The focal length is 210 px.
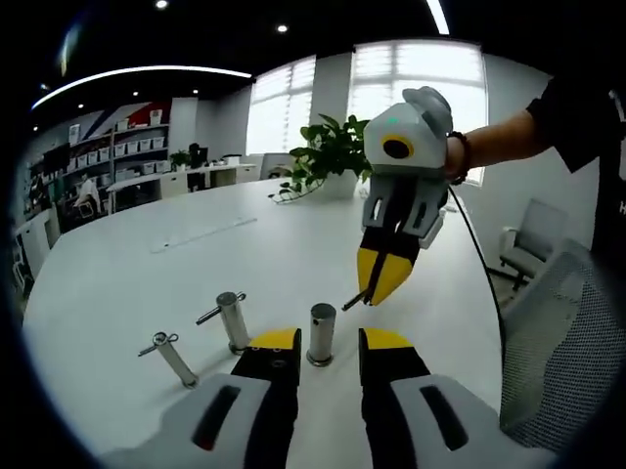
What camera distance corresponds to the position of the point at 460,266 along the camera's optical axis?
366mm

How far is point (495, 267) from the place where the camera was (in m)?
1.737

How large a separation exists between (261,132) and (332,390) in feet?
13.875

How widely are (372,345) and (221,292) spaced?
232 mm

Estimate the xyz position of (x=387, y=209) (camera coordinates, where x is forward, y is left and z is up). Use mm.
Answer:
(187, -58, 26)

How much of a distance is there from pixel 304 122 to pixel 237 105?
7.523 ft

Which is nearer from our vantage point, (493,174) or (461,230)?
(461,230)

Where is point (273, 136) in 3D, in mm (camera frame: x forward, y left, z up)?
(3372, 959, 1849)

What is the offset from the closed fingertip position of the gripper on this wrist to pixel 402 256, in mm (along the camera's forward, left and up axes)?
(49, -60, 43)

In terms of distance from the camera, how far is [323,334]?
0.501 ft

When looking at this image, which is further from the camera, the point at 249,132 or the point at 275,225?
the point at 249,132

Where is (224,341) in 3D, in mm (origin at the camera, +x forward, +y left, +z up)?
(177, 106, -108)

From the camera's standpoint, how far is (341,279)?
308 mm

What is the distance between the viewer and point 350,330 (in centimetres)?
21.3

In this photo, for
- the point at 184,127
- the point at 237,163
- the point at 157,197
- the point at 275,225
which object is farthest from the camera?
the point at 184,127

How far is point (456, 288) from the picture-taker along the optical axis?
0.954 ft

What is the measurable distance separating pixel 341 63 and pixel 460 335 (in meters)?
3.214

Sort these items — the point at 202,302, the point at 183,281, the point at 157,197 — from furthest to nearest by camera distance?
the point at 157,197 → the point at 183,281 → the point at 202,302

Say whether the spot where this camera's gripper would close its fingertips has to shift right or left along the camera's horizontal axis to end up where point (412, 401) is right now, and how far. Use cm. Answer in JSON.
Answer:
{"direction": "right", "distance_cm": 2.3}

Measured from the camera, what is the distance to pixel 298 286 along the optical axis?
28.3 centimetres

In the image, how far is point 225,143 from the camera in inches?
168.57

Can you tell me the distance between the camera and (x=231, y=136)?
4.098 metres

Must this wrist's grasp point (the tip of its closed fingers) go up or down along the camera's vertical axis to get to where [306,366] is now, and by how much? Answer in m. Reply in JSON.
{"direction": "down", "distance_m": 0.062}

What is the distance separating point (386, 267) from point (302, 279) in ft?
0.527

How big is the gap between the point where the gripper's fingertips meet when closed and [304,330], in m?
0.105

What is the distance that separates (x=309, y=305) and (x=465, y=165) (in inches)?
9.97

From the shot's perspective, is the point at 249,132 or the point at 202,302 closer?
the point at 202,302
